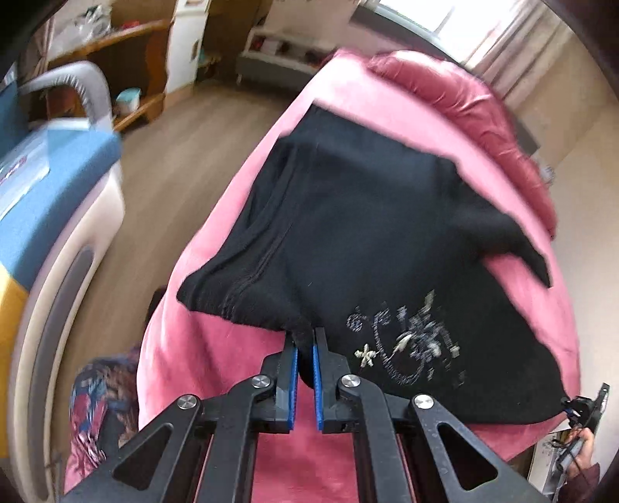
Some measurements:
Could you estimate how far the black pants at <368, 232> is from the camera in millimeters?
200 millimeters
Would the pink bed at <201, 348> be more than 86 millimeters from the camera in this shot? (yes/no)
Yes
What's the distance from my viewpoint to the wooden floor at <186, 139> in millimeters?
822 millimeters
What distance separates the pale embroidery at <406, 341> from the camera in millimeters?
166 millimeters
